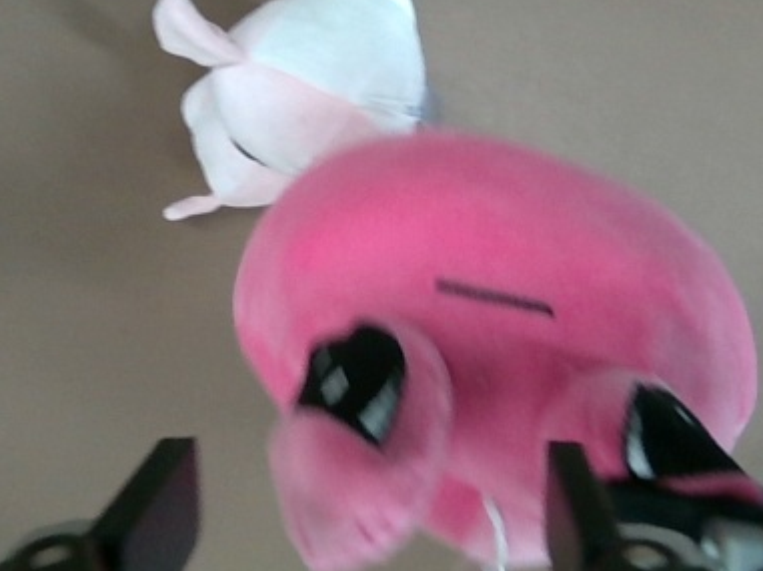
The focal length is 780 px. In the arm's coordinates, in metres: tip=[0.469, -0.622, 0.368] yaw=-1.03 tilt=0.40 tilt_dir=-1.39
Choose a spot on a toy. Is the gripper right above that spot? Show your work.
Toy: at (321, 73)
Spot straight below the gripper: (330, 432)
Offset right in the image ≈ 0.045 m
Offset up in the image ≈ 0.079 m
Image right, in the arm's axes = (cos(yaw), sin(yaw)) = (cos(-1.03), sin(-1.03)) = (0.515, -0.857)
Image up, in the arm's axes = (-sin(yaw), cos(yaw)) = (0.857, 0.515)
Move = offset right × image right + offset up × image up = 0.045 × (0.515, -0.857) + 0.079 × (0.857, 0.515) = (0.091, 0.002) m
Goal = tip + move = (0.469, -0.622) + (0.091, 0.002) = (0.560, -0.620) m
Distance to move = √(0.091² + 0.002²) = 0.091 m
Lined up (within 0.02 m)? 0.091 ≥ 0.02, so no
